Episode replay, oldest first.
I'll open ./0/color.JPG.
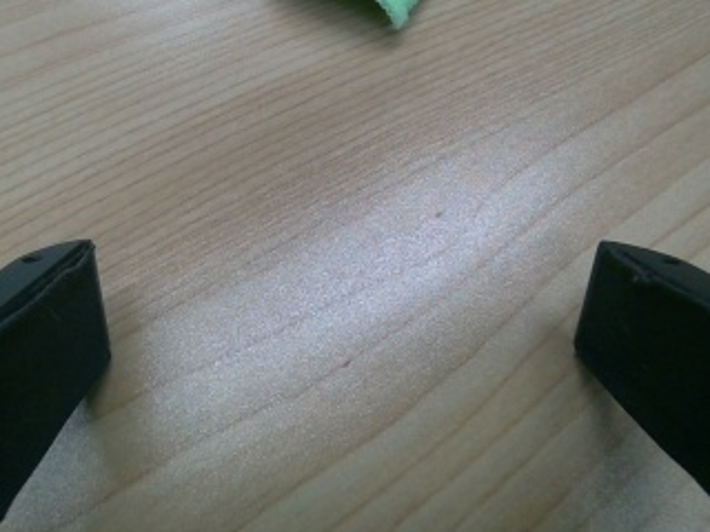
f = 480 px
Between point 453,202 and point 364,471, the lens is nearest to point 364,471.
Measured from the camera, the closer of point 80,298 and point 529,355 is point 80,298.
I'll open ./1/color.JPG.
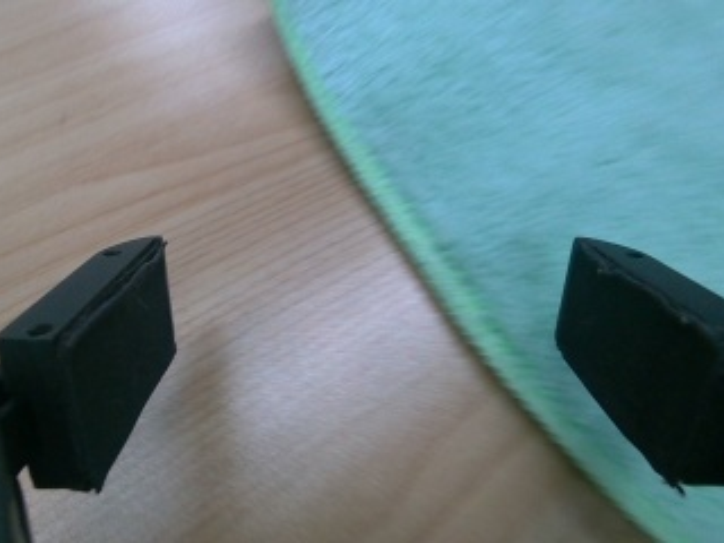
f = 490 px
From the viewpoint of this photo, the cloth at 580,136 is 0.15 metres away.
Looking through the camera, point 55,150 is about 0.14 metres away.
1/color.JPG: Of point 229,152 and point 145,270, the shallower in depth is point 145,270.
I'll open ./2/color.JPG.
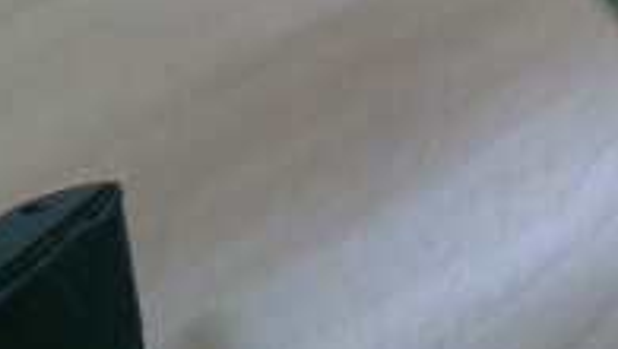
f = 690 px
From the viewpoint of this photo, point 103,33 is 0.15 metres away.
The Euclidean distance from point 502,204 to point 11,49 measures 0.10 metres.
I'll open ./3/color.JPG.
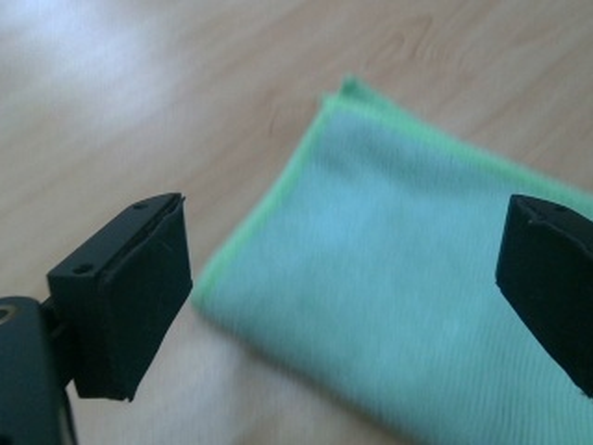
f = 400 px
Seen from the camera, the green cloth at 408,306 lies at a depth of 0.15 metres.
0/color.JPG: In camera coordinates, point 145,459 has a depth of 0.08 metres.
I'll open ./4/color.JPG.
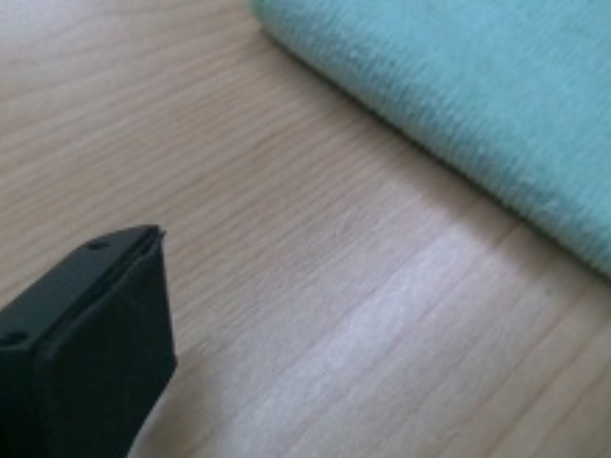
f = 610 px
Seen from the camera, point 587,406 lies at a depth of 0.11 metres.
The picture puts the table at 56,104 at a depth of 0.15 metres.
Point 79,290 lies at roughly 0.08 metres from the camera.
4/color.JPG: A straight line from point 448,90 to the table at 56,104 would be 0.09 metres long.
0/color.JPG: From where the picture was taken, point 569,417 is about 0.10 metres away.
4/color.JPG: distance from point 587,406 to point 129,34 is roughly 0.14 metres
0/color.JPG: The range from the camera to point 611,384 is 0.09 metres.
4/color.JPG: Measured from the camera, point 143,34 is 0.16 metres away.
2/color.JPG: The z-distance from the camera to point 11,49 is 0.15 metres.
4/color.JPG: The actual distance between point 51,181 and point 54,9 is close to 0.06 metres.
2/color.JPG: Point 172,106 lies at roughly 0.14 metres from the camera.
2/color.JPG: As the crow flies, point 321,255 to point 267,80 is 0.04 metres.
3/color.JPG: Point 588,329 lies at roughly 0.07 metres from the camera.
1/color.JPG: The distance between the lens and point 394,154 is 0.14 metres.
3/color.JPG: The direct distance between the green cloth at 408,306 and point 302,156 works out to 0.08 metres.
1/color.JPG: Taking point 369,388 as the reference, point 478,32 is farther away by 0.05 metres.
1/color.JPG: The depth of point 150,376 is 0.09 metres.
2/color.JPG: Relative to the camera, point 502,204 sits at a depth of 0.12 metres.
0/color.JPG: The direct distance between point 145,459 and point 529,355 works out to 0.08 metres.
